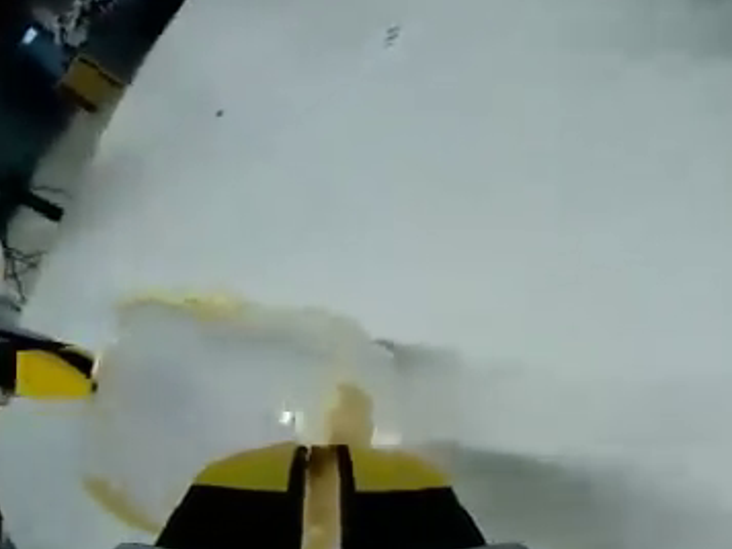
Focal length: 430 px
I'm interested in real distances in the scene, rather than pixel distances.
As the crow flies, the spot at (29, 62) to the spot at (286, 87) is 551.5 cm.
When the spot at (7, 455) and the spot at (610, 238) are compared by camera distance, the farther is the spot at (7, 455).
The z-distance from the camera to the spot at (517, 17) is 25.1 cm.
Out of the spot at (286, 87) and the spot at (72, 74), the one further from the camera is the spot at (72, 74).
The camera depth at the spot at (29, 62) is 354.3 cm.
